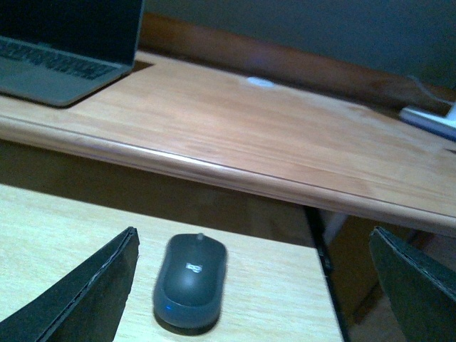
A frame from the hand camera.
(1) Left/right offset of the mouse with respect to the end effector?
A: 0.04 m left
B: 0.04 m right
Solution: A
(2) How much more must the gripper move forward for its fingers to be level with the mouse?
A: 0.07 m
B: 0.14 m
Solution: A
